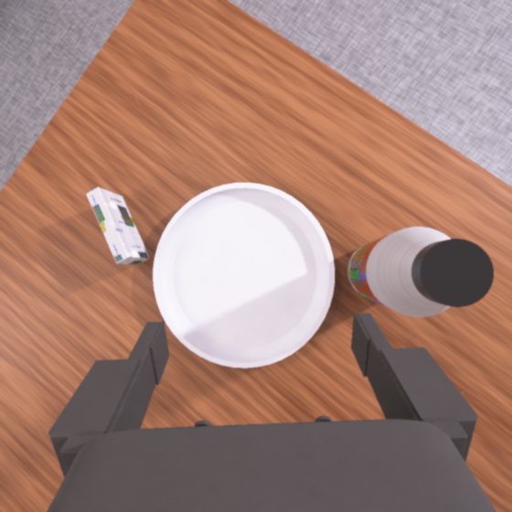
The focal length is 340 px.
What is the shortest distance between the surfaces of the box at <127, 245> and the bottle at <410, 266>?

199 mm.

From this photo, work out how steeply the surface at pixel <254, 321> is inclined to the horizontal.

0°.

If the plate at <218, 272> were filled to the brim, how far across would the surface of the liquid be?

166 mm.

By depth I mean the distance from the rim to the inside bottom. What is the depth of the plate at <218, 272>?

12 mm.

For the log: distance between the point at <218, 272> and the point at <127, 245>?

90 mm.

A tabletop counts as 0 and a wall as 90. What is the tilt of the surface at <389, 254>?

68°.

